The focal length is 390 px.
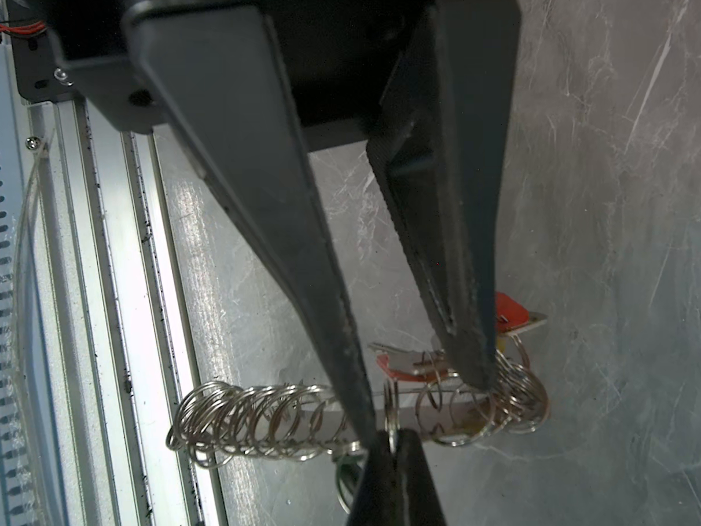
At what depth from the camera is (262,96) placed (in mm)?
63

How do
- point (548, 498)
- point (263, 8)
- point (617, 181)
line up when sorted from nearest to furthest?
point (263, 8), point (548, 498), point (617, 181)

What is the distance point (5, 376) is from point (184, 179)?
0.540 feet

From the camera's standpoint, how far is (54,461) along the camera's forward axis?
0.949 ft

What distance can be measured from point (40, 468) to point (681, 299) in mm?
483

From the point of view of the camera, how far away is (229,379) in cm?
29.5

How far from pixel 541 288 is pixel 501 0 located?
0.890ft

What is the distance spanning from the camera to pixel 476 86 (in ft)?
0.236

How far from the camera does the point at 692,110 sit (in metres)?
0.318

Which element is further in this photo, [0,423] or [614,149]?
[614,149]

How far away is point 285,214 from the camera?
0.222 feet

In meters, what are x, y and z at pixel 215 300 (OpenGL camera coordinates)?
(-0.096, -0.024, -0.301)

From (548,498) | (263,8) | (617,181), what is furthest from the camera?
(617,181)

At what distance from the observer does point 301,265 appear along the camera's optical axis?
0.070m

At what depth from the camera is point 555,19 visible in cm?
32.6

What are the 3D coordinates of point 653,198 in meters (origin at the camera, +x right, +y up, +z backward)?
(0.265, 0.052, -0.309)

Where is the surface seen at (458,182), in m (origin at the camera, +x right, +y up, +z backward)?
(0.022, 0.015, -0.076)

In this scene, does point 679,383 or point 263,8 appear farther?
point 679,383

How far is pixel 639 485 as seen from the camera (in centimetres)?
28.6

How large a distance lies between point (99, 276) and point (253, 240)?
0.279 m

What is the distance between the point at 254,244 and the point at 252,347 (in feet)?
0.769

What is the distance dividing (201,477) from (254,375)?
0.222ft

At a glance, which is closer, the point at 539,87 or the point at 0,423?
the point at 0,423
